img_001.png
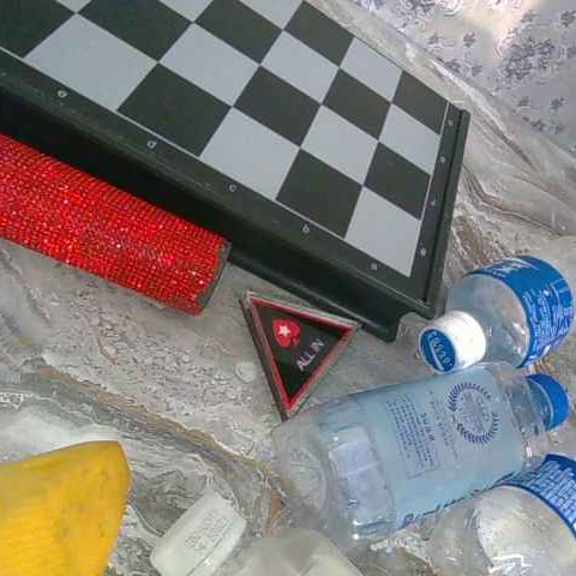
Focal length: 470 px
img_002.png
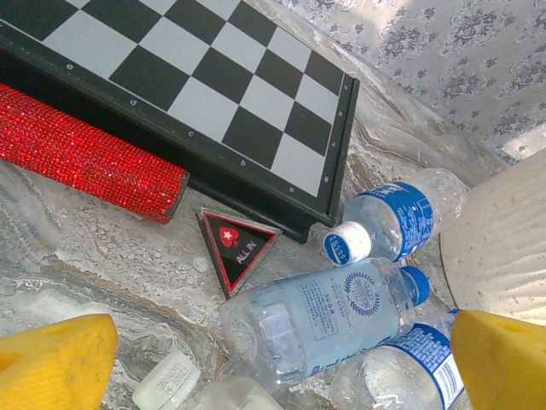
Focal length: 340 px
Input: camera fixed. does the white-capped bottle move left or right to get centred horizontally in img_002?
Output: left
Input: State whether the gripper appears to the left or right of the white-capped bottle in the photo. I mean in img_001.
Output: left
